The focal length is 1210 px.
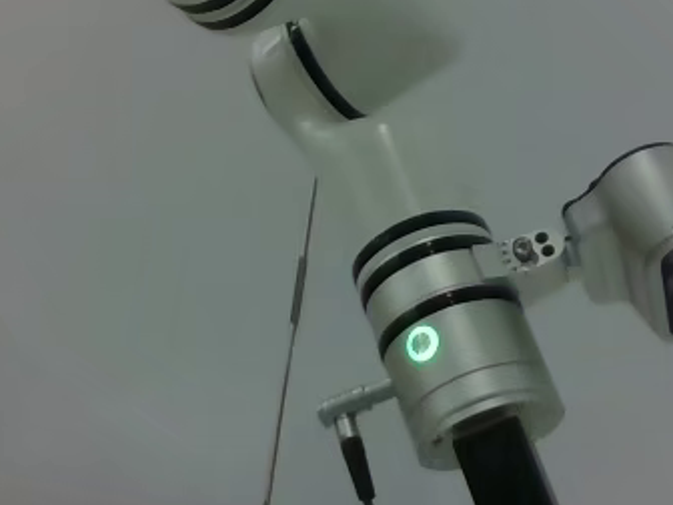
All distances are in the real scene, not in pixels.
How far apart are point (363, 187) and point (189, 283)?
0.381 m

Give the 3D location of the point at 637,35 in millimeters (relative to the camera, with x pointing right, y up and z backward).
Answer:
(217, 156, -887)

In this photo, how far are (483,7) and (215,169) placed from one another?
0.222 metres

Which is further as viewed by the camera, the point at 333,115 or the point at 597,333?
the point at 597,333

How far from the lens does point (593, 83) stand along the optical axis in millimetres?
886

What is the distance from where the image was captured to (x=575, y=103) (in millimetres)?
885

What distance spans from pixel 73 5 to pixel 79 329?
0.224 metres

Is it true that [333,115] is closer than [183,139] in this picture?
Yes

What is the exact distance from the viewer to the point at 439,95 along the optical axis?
2.859ft

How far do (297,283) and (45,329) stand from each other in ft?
0.596

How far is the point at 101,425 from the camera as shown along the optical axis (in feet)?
2.849

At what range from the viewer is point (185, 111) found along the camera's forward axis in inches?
33.63

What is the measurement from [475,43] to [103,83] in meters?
0.263

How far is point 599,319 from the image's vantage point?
2.958 ft

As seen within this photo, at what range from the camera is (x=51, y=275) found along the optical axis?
856 millimetres

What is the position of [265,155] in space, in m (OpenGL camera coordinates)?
(-0.050, 0.069, -0.861)

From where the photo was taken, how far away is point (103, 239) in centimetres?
85.8

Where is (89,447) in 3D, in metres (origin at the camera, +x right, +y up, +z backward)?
(-0.178, -0.141, -0.869)

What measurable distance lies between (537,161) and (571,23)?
0.100 m

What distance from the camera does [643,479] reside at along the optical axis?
917 mm
